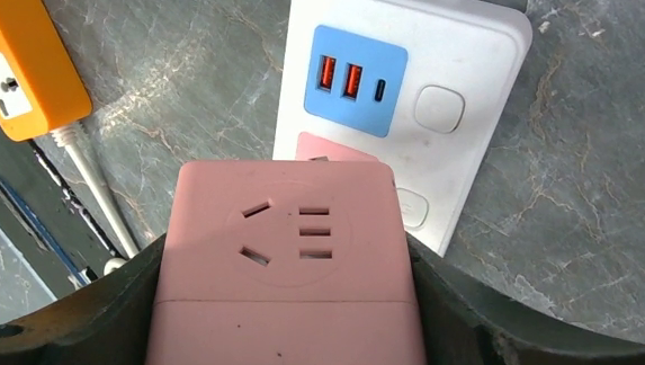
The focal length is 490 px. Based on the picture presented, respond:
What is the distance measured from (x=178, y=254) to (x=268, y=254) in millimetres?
21

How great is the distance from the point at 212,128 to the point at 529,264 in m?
0.162

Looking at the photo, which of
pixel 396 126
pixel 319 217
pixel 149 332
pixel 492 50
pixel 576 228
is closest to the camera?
pixel 149 332

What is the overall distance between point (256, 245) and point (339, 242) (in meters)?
0.019

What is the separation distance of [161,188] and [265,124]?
94mm

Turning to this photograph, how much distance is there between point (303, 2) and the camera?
0.165 m

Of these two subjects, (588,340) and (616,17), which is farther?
(616,17)

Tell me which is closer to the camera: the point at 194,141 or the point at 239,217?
the point at 239,217

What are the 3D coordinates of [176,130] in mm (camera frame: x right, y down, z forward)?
(-80, -29, 261)

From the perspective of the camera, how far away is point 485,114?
0.520 feet

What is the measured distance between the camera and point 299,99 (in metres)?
0.184

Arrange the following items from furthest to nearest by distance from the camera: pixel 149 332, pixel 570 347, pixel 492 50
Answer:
1. pixel 492 50
2. pixel 149 332
3. pixel 570 347

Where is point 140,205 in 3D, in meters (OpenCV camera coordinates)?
(-0.117, 0.015, 0.306)

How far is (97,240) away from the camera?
0.347 m

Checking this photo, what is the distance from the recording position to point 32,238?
379 millimetres

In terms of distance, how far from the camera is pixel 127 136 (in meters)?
0.280

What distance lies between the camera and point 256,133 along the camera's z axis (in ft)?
0.784

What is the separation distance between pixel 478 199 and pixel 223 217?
0.126 meters

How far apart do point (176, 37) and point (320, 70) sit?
9.5cm

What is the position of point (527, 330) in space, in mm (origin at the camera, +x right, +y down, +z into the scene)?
(31, 23, 76)

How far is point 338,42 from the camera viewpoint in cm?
16.7

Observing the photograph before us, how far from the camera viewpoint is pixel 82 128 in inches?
11.57
